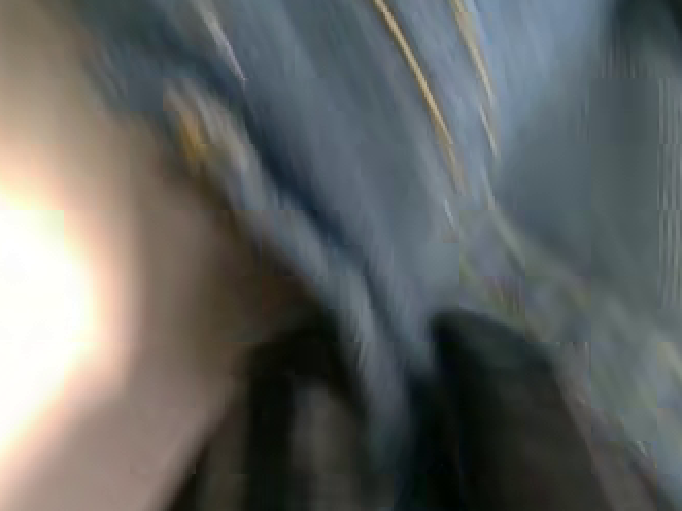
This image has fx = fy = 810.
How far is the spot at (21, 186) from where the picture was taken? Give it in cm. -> 8.1
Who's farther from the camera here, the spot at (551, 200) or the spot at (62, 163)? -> spot at (551, 200)
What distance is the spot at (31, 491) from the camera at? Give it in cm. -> 7.8
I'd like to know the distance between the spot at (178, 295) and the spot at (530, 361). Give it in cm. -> 3.7
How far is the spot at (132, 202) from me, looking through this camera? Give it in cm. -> 8.3
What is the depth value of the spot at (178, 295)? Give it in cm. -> 8.5
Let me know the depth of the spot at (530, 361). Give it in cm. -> 7.8
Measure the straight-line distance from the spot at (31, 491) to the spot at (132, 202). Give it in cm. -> 3.1
